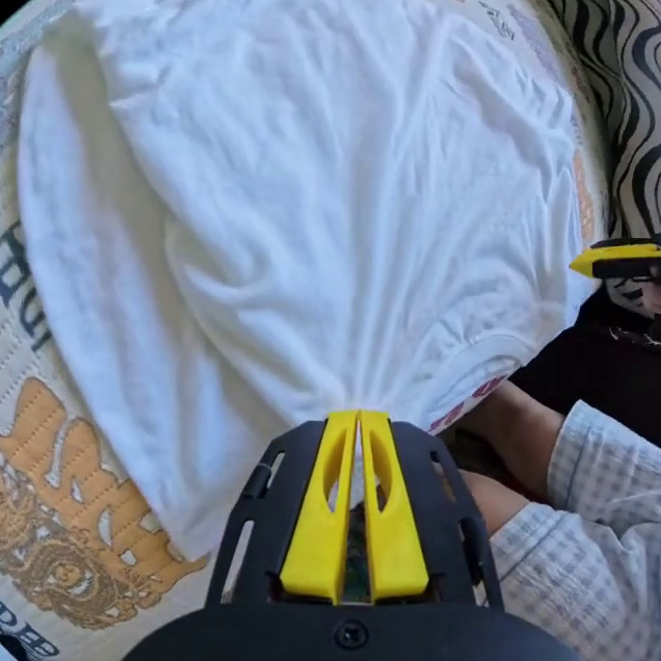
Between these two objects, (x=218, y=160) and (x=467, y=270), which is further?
(x=467, y=270)

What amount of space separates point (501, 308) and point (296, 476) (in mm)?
281

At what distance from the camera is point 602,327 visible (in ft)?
1.888

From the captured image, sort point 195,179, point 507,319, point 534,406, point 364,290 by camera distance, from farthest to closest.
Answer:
point 534,406 > point 507,319 > point 364,290 > point 195,179

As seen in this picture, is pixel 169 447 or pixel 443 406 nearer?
pixel 169 447

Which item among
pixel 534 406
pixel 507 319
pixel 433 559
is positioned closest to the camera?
pixel 433 559

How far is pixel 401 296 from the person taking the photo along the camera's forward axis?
0.214 meters

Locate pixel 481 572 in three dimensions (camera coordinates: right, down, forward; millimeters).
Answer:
(36, 56, 47)

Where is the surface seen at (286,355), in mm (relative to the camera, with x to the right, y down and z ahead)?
(-26, 14, 171)

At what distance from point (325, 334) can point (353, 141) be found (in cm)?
13.2

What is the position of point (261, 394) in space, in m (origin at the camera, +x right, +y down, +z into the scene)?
(-0.042, 0.037, 0.171)

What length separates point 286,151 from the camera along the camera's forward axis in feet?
0.523

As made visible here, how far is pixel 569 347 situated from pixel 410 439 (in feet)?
2.811

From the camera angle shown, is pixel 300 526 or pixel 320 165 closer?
pixel 300 526

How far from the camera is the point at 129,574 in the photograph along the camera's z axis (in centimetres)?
13.8

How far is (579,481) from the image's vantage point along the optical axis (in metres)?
0.314

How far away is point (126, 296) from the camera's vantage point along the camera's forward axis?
136 millimetres

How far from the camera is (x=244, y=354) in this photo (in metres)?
0.164

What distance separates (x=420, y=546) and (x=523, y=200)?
354 millimetres

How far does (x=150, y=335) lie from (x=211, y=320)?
0.035 m

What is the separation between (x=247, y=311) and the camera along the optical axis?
0.523 ft

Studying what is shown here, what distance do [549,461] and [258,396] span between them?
1.650ft

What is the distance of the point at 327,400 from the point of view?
187mm
